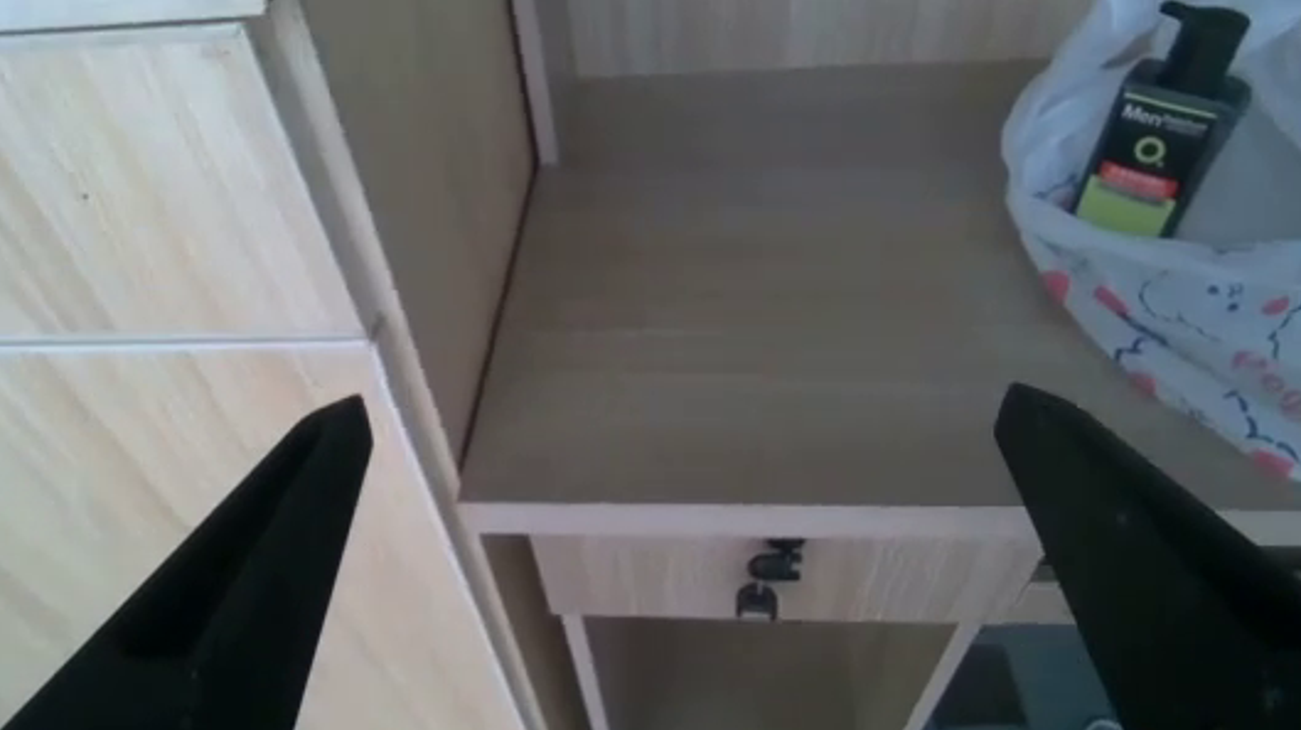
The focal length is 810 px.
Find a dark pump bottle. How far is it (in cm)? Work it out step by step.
Position in the image: (1181, 102)
Opposite edges: (1121, 95), (1220, 144)
Apparent size = √((1220 − 1121)² + (144 − 95)²) = 110 px
Real size ≈ 6.0 cm
Distance = focal length × real size ÷ apparent size = 810 × 6.0 ÷ 110 = 44.2 cm
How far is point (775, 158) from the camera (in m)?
0.62
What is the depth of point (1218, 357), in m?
0.40
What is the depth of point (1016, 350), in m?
0.47
